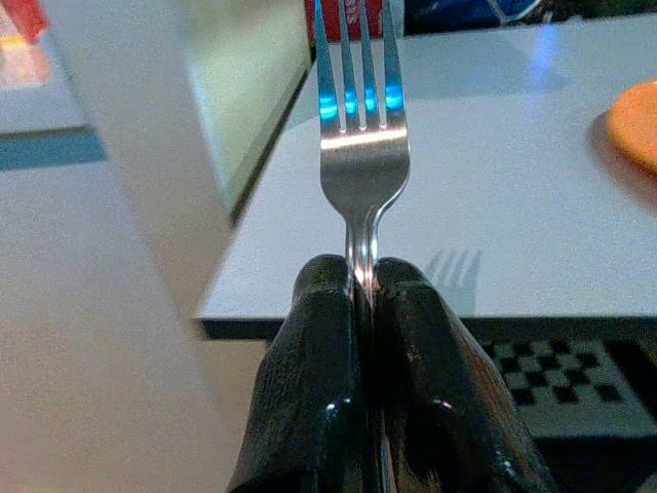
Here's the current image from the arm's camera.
* **point (85,123) z distance from camera:** 32 cm
* **point (487,279) distance from viewpoint:** 21 cm
* **camera range to point (107,159):** 35 cm
* **nearer to lens (point (180,22) / point (305,114)):** Point (180,22)
* **point (473,211) camera range:** 26 cm
